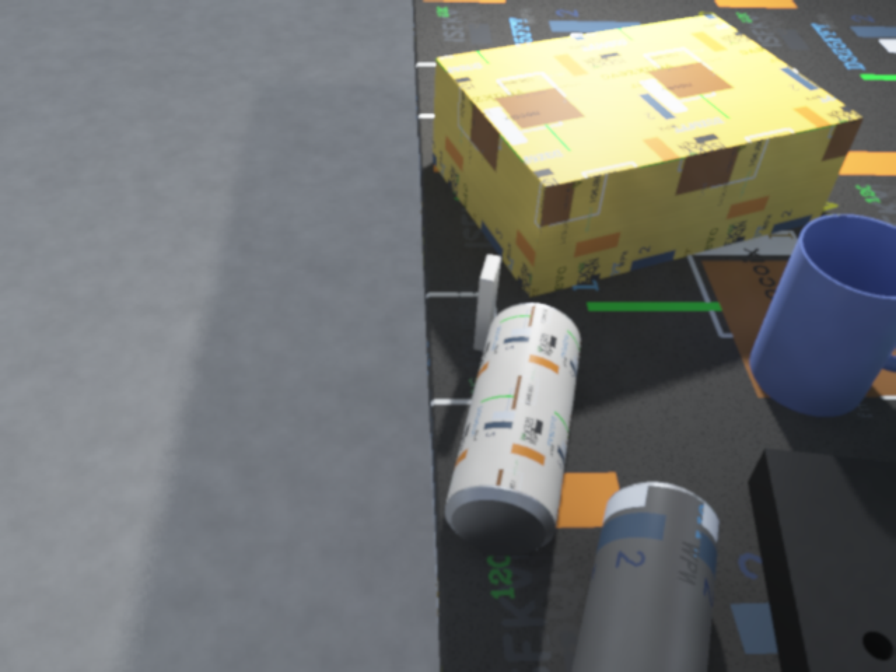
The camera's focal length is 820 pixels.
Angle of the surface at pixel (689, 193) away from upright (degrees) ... 0
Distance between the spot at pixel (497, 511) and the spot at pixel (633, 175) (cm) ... 23.6
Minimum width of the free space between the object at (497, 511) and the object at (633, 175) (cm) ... 5.9
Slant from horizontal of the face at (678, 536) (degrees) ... 10
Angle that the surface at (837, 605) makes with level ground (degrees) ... 0
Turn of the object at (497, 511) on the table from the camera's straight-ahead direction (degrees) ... 10
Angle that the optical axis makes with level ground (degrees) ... 45
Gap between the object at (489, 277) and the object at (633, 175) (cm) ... 3.8
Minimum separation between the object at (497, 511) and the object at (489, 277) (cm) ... 0.6
